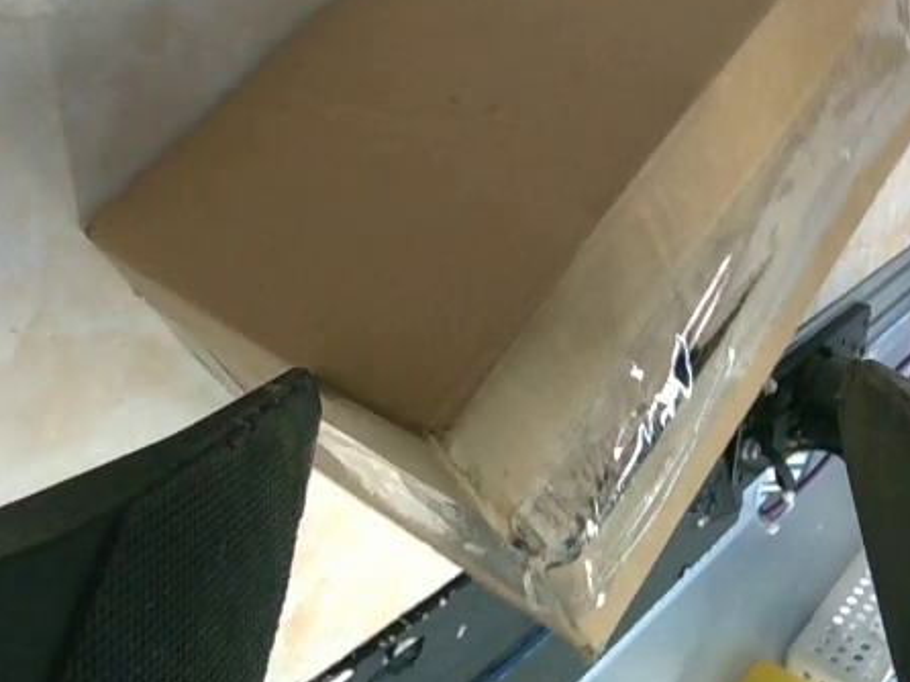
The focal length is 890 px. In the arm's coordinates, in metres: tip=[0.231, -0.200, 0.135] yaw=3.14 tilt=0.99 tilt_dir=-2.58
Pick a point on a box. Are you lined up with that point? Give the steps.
Box: pixel (513, 205)
Spot straight below the gripper: (574, 378)
Offset right in the image: about 0.006 m, after correcting for the viewing angle (in raw pixels, the point is left of the landing spot)
Offset up in the image: about 0.026 m
Image right, in the arm's axes = (cos(yaw), sin(yaw)) = (cos(3.14), sin(3.14)) = (-1.000, 0.002)
Image up, in the arm's axes = (-sin(yaw), cos(yaw)) = (-0.002, -1.000)
Move = offset right * image right + offset up * image up = 0.006 * (-1.000, 0.002) + 0.026 * (-0.002, -1.000) = (-0.006, -0.026) m
Goal = tip + move = (0.231, -0.200) + (-0.006, -0.026) = (0.225, -0.226) m
Distance to move = sqrt((-0.006)^2 + (-0.026)^2) = 0.027 m
Lined up (within 0.02 m)? 0.027 >= 0.02, so no
